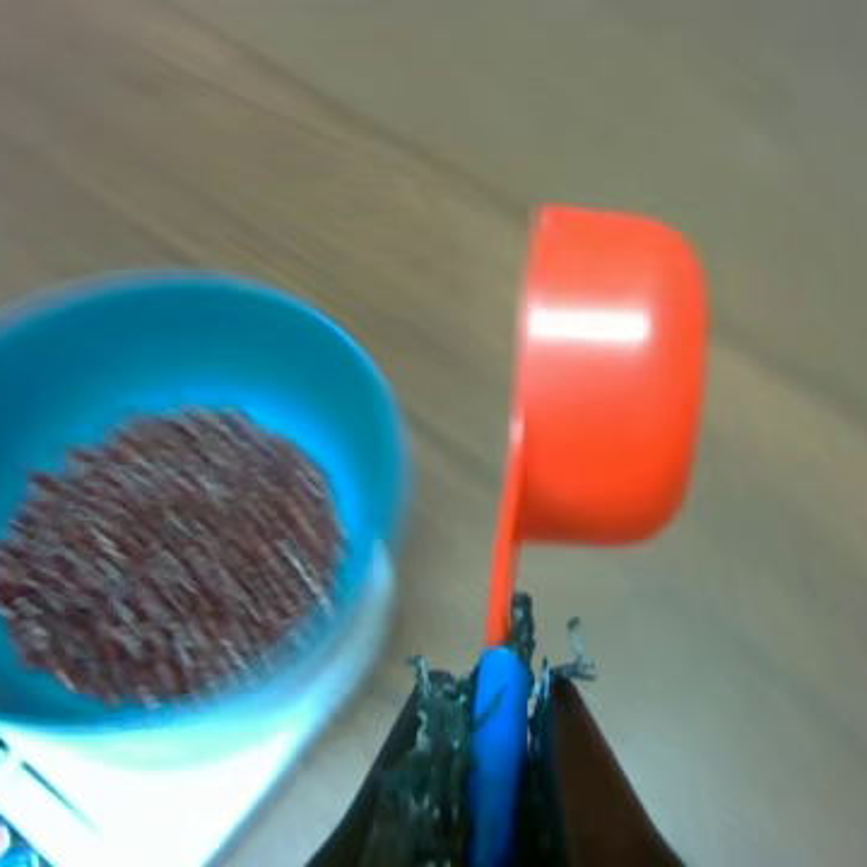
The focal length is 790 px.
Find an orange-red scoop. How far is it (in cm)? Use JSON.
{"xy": [610, 316], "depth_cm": 11.9}
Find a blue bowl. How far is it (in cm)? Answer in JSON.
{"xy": [155, 340], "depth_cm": 31.0}
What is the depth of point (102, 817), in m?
0.267
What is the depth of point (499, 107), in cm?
45.6
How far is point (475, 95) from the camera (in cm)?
46.3
